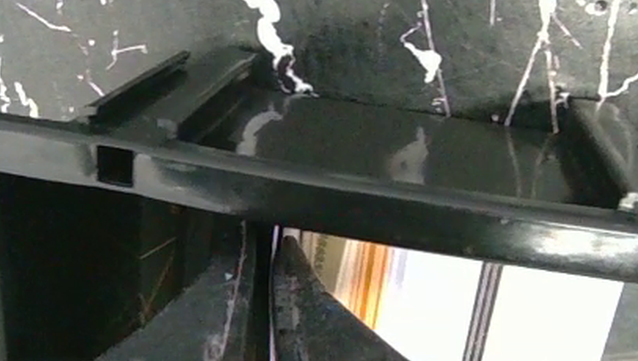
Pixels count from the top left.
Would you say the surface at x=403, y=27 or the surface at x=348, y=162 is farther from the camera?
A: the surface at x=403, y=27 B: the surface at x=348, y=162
A
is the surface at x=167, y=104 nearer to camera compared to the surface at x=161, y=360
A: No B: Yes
A
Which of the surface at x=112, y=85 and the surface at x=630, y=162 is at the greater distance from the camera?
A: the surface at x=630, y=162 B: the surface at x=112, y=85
B
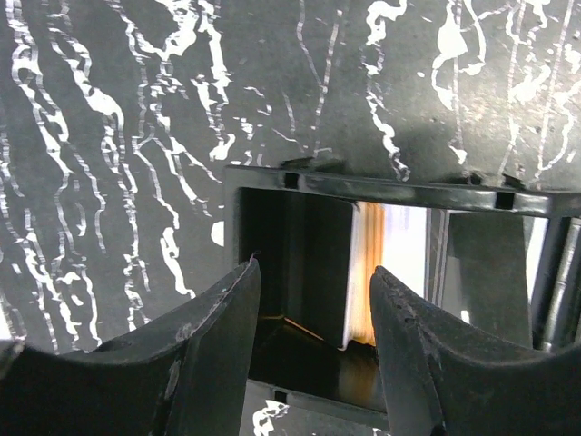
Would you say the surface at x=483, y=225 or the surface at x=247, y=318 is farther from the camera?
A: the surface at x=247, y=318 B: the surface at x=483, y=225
B
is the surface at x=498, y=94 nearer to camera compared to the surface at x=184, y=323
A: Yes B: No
B
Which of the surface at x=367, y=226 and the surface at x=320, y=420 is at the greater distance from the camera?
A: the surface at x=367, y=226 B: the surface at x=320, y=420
B
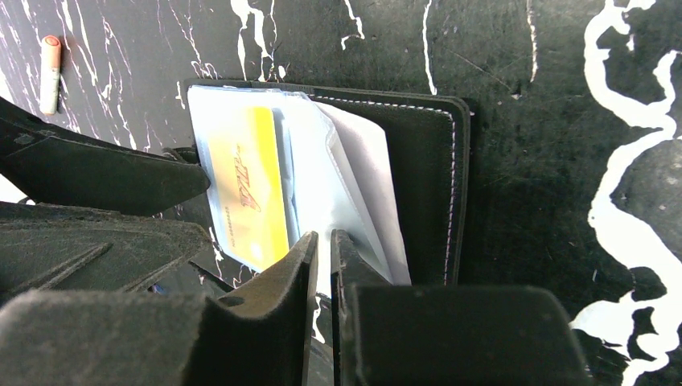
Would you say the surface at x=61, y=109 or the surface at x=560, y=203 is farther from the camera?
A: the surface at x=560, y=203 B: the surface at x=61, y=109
B
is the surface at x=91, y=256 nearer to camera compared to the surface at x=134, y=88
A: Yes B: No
A
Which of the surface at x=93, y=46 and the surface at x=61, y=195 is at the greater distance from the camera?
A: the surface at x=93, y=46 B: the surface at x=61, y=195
A
